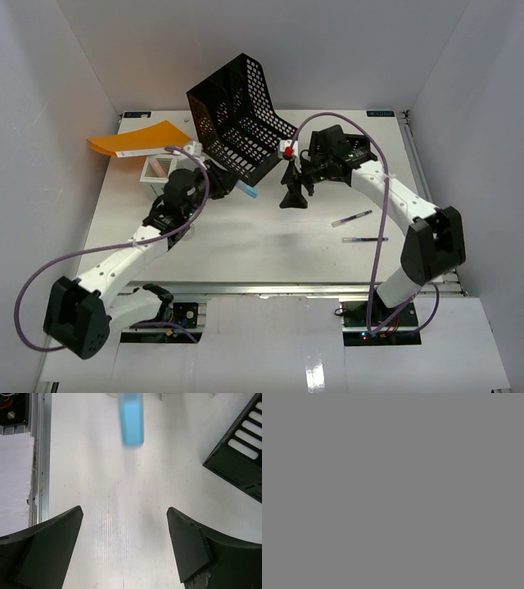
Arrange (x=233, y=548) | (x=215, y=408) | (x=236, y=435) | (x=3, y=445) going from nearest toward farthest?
1. (x=233, y=548)
2. (x=236, y=435)
3. (x=215, y=408)
4. (x=3, y=445)

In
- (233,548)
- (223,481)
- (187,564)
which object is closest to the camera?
(233,548)

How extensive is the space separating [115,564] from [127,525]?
0.077 metres

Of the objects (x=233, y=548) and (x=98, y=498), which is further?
(x=98, y=498)

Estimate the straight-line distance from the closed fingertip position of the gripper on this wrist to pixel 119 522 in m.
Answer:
0.176

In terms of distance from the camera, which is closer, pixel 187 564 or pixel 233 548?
pixel 233 548

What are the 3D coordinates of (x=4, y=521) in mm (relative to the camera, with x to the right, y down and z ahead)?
(-278, 61, 350)

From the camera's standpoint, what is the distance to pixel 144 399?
13.94 inches

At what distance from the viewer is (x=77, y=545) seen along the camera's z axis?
1.059 ft

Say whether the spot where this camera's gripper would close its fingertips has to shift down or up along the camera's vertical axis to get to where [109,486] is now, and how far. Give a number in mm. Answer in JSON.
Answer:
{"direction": "up", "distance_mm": 30}

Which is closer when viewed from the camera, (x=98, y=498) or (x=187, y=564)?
(x=187, y=564)

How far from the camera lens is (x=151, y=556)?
0.990 feet

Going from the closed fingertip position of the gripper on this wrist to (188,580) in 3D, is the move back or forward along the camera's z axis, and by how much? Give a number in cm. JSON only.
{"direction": "back", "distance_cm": 5.1}

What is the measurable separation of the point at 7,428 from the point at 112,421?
0.268 meters

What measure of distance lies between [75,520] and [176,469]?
0.800ft

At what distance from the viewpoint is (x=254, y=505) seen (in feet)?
0.959

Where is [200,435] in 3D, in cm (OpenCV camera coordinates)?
(14.3, -11.8, 32.6)

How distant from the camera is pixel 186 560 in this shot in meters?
0.101

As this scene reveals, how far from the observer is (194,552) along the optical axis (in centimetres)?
8.9

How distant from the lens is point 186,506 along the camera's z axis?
308mm

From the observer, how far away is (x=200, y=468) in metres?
0.315

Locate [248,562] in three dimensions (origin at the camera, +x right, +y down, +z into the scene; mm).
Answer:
(37, 22, 50)

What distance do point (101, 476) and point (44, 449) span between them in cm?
17.0

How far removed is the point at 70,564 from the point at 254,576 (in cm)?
33.4

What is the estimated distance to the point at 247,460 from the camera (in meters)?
0.221

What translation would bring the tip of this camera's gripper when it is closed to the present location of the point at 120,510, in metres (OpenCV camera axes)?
(-0.014, 0.019, 0.173)

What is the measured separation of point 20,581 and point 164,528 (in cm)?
26.3
